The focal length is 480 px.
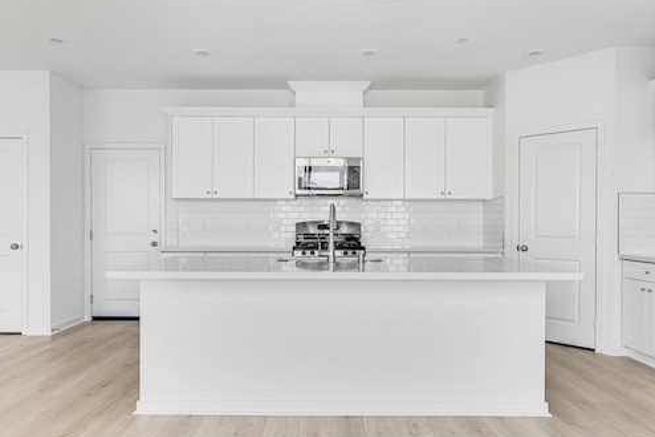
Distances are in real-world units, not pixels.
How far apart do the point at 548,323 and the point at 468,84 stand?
266 centimetres

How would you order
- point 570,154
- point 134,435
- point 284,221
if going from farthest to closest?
point 284,221 > point 570,154 > point 134,435

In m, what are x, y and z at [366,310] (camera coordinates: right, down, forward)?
(0.24, 0.56, 2.95)

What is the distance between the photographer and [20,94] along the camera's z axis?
4.92m

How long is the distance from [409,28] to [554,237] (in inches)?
94.4

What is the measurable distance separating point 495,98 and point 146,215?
164 inches

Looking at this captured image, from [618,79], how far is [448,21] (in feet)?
5.84

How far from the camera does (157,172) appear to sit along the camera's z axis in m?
5.63

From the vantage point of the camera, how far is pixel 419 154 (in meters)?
5.28

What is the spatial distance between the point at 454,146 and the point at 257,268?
324 cm

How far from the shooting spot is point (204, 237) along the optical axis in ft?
18.3

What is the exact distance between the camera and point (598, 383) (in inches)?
137

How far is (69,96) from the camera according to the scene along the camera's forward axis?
5.31 meters

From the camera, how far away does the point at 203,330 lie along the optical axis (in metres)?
2.94

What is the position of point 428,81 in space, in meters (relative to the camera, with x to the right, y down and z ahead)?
(1.10, -1.48, 5.25)

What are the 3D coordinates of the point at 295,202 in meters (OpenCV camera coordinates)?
(-0.38, -0.18, 5.59)

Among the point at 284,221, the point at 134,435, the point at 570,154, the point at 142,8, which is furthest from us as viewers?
the point at 284,221

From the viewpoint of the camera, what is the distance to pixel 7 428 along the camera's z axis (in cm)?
272

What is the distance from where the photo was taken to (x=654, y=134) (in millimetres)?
4305

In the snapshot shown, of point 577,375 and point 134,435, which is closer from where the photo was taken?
point 134,435

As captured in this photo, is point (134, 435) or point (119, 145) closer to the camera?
point (134, 435)

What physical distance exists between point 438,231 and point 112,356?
3618mm

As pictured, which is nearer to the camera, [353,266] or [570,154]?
[353,266]
